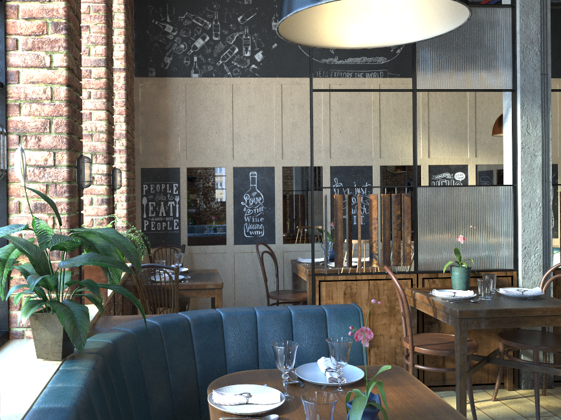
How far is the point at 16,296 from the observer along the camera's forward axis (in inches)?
78.1

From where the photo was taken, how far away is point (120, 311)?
13.1ft

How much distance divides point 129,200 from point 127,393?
111 inches

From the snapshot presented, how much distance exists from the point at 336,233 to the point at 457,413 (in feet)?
6.78

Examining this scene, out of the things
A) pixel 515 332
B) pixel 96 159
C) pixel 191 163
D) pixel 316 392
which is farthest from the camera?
pixel 191 163

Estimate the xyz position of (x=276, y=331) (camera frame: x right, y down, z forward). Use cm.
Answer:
(-2, 58, 276)

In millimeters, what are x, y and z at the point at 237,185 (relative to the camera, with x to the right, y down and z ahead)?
(-421, -238, 5584)

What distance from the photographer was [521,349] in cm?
399

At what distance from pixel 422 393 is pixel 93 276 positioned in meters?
1.72

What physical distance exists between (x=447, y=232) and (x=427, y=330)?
694mm

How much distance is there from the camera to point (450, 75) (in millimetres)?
4080

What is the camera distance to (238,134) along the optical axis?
557 cm

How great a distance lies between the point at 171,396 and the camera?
2475 millimetres

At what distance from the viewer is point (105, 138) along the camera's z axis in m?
3.42

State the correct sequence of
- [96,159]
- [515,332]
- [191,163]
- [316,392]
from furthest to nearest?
1. [191,163]
2. [515,332]
3. [96,159]
4. [316,392]

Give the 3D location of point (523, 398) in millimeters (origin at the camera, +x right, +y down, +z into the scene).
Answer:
(1606, 1252, 4000)

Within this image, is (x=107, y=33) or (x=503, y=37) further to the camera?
(x=503, y=37)

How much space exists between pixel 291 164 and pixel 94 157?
8.45 ft

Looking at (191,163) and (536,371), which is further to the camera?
(191,163)

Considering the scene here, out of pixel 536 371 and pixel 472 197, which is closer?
pixel 536 371

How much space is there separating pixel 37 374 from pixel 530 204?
3.47 m

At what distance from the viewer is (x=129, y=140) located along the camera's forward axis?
4.84 meters

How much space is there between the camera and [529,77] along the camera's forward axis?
162 inches
